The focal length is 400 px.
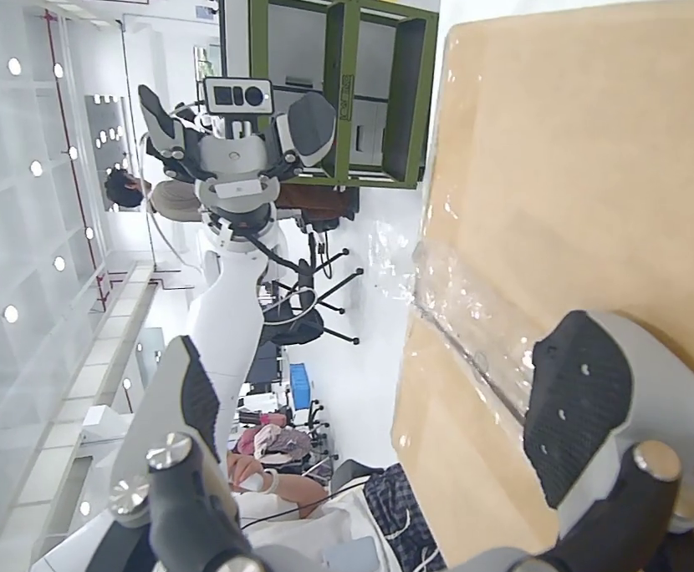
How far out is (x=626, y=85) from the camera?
0.084 metres

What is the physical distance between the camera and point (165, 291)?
6255 millimetres

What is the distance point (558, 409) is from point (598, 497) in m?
0.023

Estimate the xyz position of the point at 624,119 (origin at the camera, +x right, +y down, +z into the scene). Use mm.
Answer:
(64, -39, 86)

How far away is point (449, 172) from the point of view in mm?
161

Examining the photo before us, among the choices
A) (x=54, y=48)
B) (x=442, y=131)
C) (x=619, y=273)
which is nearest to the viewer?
(x=619, y=273)

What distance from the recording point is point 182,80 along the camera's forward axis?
605.9 centimetres

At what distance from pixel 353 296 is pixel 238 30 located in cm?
195.0

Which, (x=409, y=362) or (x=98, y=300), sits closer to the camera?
(x=409, y=362)

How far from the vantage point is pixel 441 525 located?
0.200 m

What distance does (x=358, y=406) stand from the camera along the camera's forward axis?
3.195 m

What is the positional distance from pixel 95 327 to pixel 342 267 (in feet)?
14.906

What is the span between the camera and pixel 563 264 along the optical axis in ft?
0.356

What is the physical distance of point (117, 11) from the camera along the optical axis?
5797 mm

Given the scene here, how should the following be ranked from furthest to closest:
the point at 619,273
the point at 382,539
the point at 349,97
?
the point at 349,97 → the point at 382,539 → the point at 619,273

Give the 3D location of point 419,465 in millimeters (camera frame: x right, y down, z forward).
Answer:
(40, 106, 223)

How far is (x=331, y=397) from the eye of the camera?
404.7 centimetres

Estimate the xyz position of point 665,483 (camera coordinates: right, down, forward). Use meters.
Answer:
(0.054, 0.034, 0.057)

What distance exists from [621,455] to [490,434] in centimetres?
9.4

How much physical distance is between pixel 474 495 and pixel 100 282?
718.2 centimetres

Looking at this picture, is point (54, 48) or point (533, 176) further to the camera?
point (54, 48)

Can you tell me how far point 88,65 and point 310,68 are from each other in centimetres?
584.5

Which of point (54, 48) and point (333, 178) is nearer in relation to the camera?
point (333, 178)
